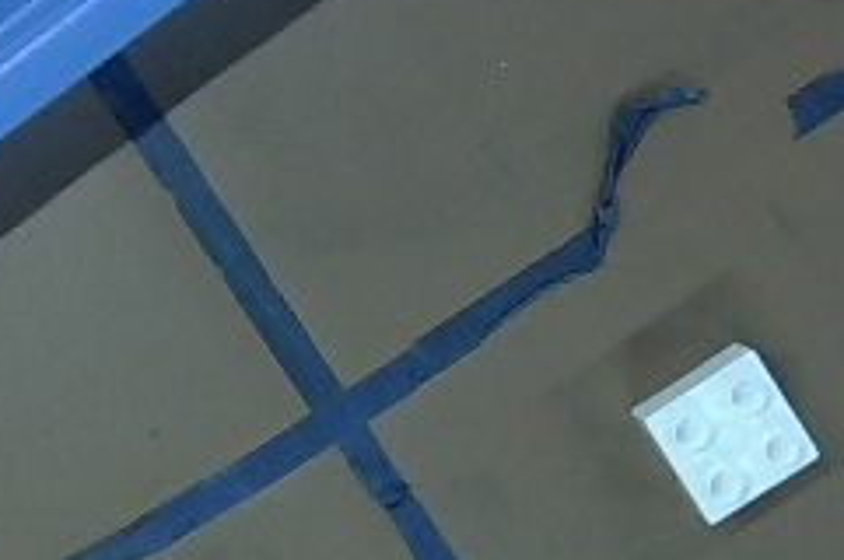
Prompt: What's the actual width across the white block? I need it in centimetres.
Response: approx. 3.1cm

